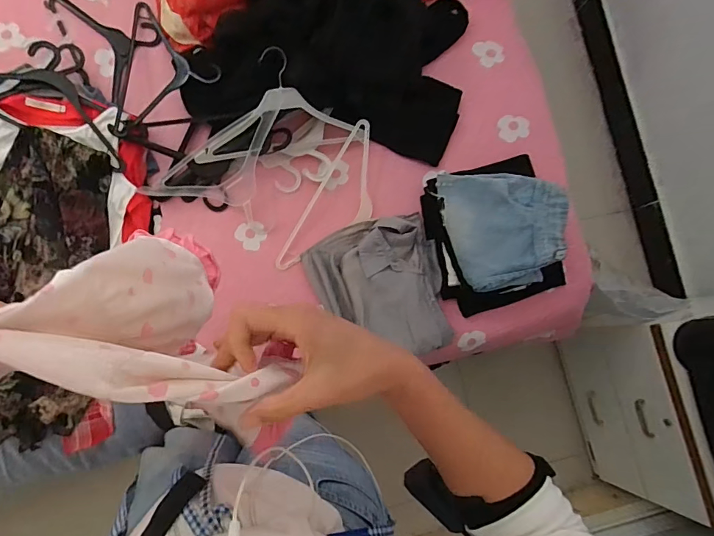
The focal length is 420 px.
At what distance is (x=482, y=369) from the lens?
2000 millimetres

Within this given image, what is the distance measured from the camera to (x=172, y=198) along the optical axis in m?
0.94

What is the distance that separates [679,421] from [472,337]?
1.997 feet

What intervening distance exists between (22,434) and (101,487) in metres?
0.60

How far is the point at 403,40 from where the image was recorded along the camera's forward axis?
0.93m

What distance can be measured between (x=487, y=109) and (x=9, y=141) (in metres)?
1.08

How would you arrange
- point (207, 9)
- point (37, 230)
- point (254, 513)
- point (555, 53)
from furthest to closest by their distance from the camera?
point (555, 53), point (207, 9), point (37, 230), point (254, 513)

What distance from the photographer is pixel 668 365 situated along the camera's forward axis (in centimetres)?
111.9

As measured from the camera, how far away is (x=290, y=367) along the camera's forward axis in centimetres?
31.9

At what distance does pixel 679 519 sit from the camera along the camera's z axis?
1.19 metres

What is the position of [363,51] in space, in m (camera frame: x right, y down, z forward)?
(0.009, -0.449, 0.922)

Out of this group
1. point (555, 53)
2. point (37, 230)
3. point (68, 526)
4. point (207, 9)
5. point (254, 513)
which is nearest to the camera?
point (254, 513)

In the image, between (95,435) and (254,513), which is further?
(95,435)

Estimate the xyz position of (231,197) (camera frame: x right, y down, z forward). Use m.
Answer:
(-0.287, -0.159, 0.957)

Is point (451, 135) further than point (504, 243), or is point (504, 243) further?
point (451, 135)

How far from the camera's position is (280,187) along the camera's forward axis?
997 mm

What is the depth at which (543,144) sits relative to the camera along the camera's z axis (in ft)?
3.58

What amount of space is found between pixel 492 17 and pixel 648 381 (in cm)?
103.2

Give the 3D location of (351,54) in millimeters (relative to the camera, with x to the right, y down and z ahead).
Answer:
(-15, -445, 922)

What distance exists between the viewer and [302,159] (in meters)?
1.00

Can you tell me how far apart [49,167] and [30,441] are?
549 mm

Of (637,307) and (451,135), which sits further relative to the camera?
(637,307)

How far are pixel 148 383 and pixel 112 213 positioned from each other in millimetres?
776
